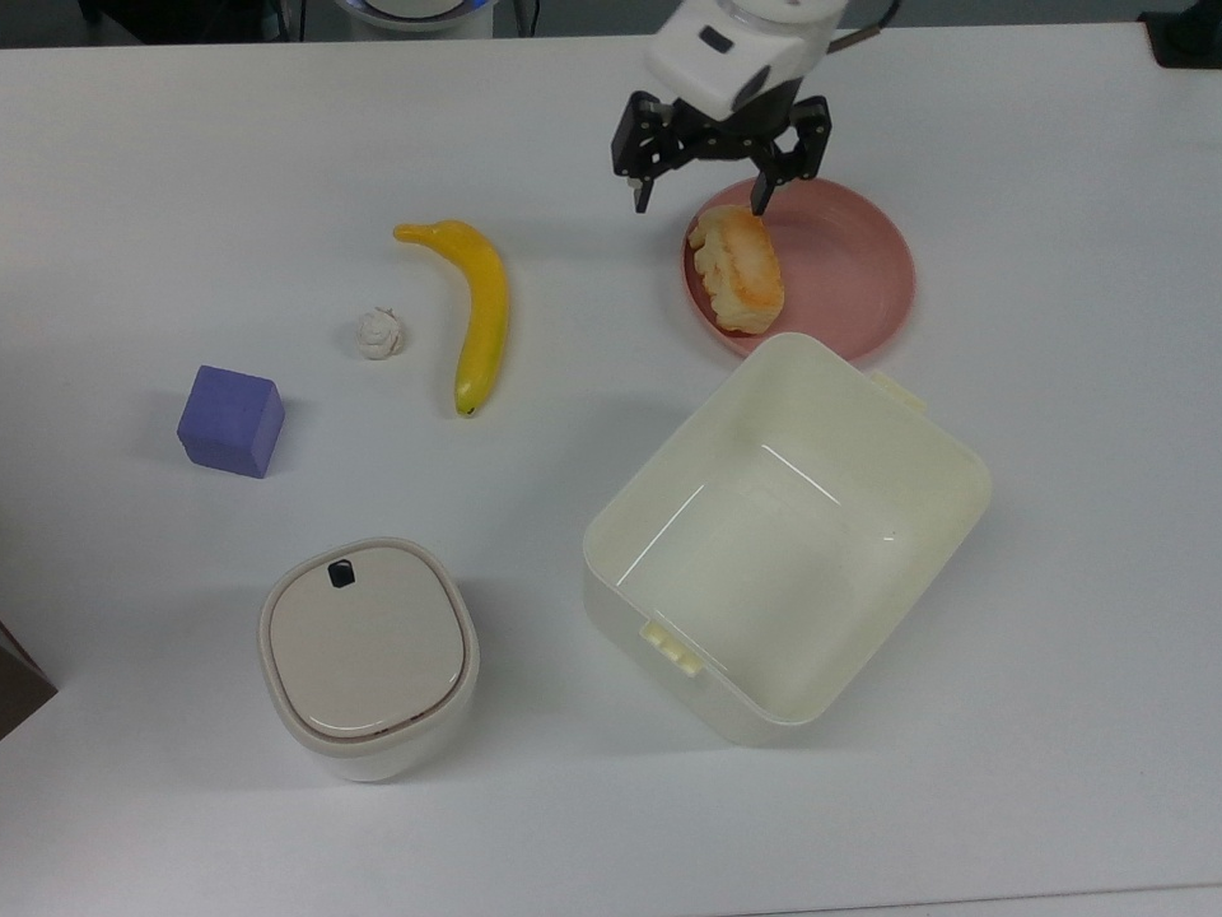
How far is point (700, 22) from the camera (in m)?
0.691
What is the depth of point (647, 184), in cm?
85.1
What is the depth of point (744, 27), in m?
0.686
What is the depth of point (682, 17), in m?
0.694
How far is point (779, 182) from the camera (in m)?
0.852
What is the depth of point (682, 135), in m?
0.808
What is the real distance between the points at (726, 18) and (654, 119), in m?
0.118
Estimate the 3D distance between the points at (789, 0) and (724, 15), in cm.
4.0
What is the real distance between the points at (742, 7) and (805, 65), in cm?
6.3
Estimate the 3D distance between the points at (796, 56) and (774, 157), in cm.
13.4
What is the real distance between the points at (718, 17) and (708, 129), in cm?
11.7
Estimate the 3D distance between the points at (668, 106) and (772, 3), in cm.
13.6
